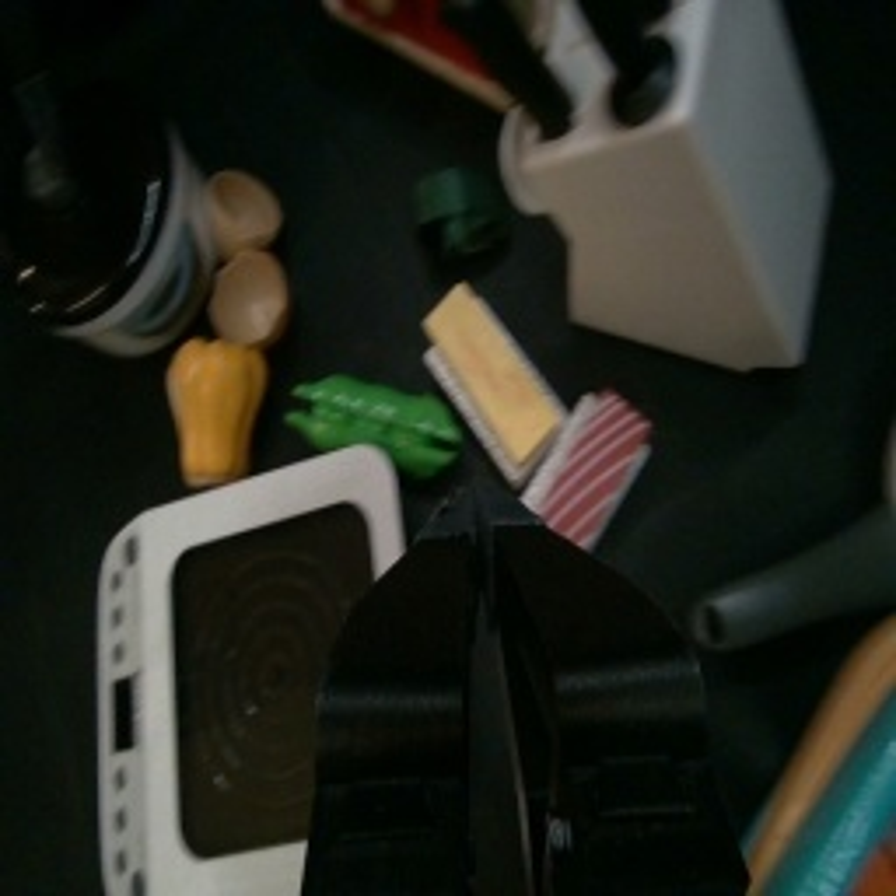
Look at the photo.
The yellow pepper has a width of 4.1 centimeters.
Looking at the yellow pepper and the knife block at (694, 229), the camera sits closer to the knife block.
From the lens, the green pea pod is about 27.5 centimeters away.
